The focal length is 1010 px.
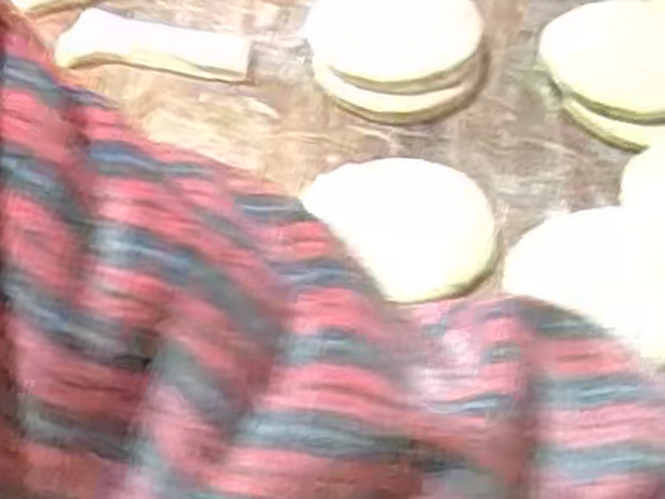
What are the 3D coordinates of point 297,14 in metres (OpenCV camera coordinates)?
(-0.018, -0.119, 0.511)

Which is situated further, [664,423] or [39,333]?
[664,423]

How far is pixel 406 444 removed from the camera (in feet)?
0.686

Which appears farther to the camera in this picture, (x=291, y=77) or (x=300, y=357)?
(x=291, y=77)

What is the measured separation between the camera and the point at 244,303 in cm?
21.5

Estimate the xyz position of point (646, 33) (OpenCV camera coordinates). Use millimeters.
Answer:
(146, -100, 462)

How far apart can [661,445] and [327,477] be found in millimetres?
81

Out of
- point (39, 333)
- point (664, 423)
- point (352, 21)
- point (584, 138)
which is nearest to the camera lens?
point (39, 333)

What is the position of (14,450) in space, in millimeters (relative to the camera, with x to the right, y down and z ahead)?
(-62, 39, 203)

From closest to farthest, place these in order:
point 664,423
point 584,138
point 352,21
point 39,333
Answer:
point 39,333 → point 664,423 → point 584,138 → point 352,21

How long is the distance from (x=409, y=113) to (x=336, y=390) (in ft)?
0.891

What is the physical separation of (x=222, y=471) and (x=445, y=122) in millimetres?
285

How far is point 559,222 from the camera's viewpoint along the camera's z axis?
0.411 m

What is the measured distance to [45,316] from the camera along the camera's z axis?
0.650ft

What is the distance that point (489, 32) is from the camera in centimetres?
49.0

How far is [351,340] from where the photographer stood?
0.705ft

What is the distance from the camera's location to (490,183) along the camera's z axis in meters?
0.440

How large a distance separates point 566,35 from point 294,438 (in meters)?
0.323

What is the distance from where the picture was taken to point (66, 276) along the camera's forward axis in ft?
0.654

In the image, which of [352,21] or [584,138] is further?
[352,21]

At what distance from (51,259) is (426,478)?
0.089 metres

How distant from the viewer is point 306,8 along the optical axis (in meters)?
0.512

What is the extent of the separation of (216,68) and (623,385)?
0.301m
